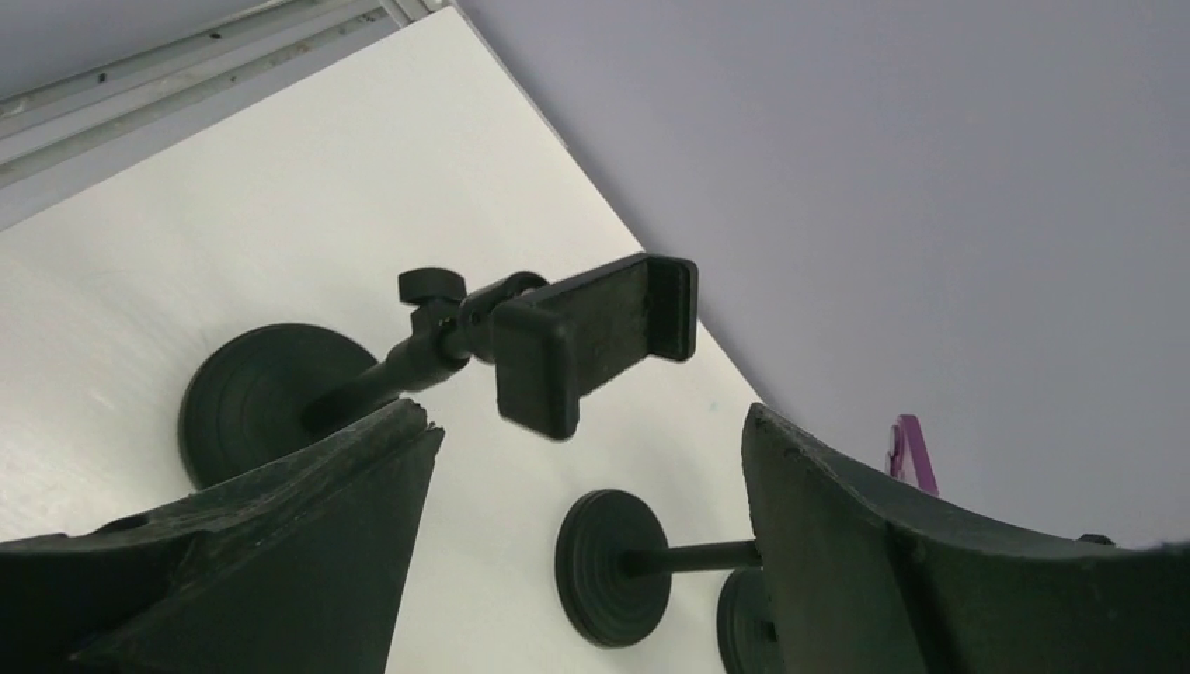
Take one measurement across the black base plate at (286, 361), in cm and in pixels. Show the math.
Physical size: about 10.0 cm
Edge pixels: (178, 430), (366, 352)
Size in the image = sqrt((366 - 178)^2 + (430 - 352)^2) = 204 px
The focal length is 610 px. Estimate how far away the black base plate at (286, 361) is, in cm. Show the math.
Distance = focal length * physical size / size in the image = 610 * 10.0 / 204 = 29.9 cm
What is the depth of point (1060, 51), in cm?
40.6
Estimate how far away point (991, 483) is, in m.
0.68
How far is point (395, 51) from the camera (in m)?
0.46
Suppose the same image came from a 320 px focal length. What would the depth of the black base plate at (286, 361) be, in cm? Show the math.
Distance = focal length * physical size / size in the image = 320 * 10.0 / 204 = 15.7 cm
